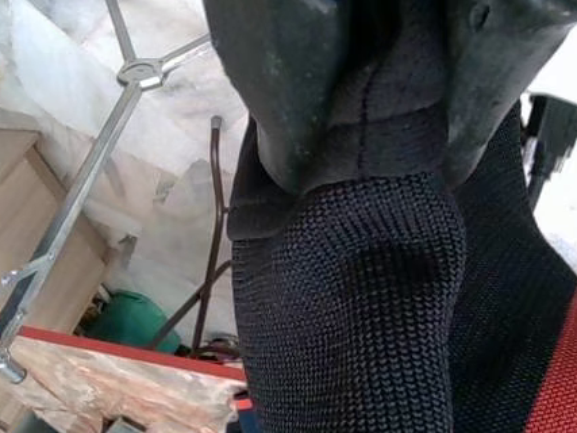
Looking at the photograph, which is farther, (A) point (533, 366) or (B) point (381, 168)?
(A) point (533, 366)

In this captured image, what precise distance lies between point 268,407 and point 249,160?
4.1cm

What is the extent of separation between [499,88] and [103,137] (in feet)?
2.857

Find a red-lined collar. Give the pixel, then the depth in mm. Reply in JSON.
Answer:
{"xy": [569, 405], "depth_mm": 85}

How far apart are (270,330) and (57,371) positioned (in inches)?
38.98

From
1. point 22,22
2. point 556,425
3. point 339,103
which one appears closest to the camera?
point 339,103

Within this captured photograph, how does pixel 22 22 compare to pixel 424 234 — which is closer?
pixel 424 234

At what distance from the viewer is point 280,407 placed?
0.259ft

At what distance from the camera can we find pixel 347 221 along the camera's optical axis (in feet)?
0.214

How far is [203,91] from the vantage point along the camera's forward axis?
4.173 ft

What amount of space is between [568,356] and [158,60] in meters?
0.928

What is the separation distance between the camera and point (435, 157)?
0.064 metres

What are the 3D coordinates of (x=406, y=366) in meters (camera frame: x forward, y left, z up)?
(0.065, -0.014, -0.018)

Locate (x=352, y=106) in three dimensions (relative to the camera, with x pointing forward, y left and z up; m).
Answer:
(0.062, -0.007, 0.012)

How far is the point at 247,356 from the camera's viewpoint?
0.090 metres

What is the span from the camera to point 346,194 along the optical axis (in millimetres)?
64

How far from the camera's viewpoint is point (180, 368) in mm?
827

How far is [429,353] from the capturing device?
6.5cm
